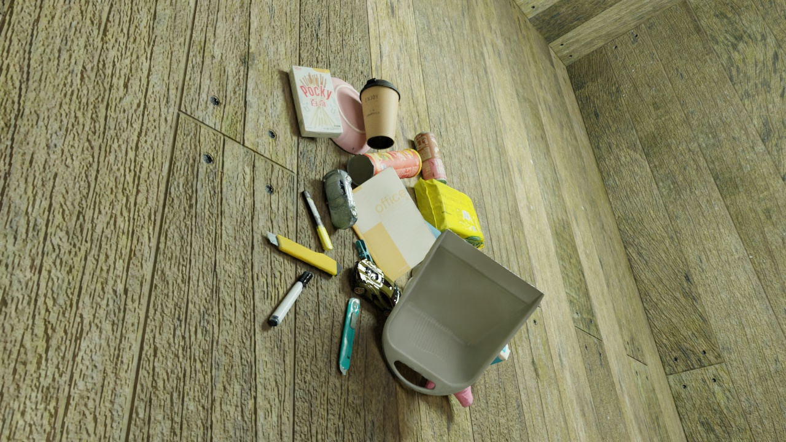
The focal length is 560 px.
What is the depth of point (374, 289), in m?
1.083
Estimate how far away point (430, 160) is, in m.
1.446
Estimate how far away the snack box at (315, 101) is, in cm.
116.1
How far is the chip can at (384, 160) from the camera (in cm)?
127.1
